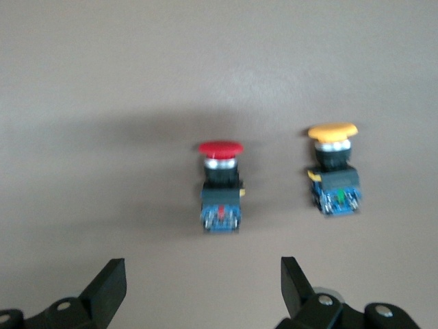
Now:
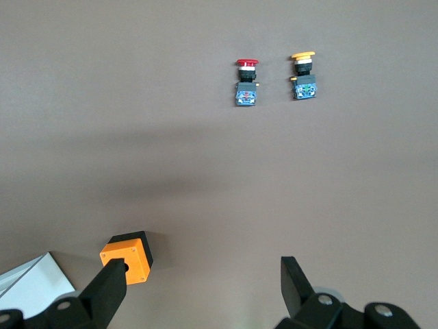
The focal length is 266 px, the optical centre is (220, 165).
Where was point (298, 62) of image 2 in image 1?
[322, 146]
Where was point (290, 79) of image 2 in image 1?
[307, 174]
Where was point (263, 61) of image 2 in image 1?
[252, 139]
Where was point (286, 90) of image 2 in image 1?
[300, 191]
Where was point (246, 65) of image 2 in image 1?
[217, 158]
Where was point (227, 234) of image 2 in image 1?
out of view
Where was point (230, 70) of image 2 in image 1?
[191, 158]
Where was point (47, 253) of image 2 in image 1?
out of view
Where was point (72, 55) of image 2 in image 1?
out of view
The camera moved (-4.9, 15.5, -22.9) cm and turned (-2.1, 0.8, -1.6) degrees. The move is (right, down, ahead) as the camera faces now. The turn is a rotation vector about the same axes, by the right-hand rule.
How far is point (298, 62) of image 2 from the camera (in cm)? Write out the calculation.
Same point in image 1: (322, 146)
Lens distortion: small
With the camera's turn undone = (322, 146) rotated by (2.1, -0.8, 1.6) degrees = (319, 139)
Parallax in y = 139 − 62 = 77 px
Pixels from centre = 139 − 165 = -26 px
Depth = (focal length × move down − pixels from centre × move ahead) / parallax = (266 × 15.5 − (-26) × (-22.9)) / 77 = (4123 − 595.4) / 77 = 3527.6 / 77 = 45.8 cm
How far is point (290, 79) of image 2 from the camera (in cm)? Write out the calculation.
Same point in image 1: (307, 174)
Lens distortion: small
With the camera's turn undone = (307, 174) rotated by (2.1, -0.8, 1.6) degrees = (303, 167)
Parallax in y = 167 − 79 = 88 px
Pixels from centre = 167 − 165 = 2 px
Depth = (focal length × move down − pixels from centre × move ahead) / parallax = (266 × 15.5 − 2 × (-22.9)) / 88 = (4123 − (-45.8)) / 88 = 4168.8 / 88 = 47.4 cm
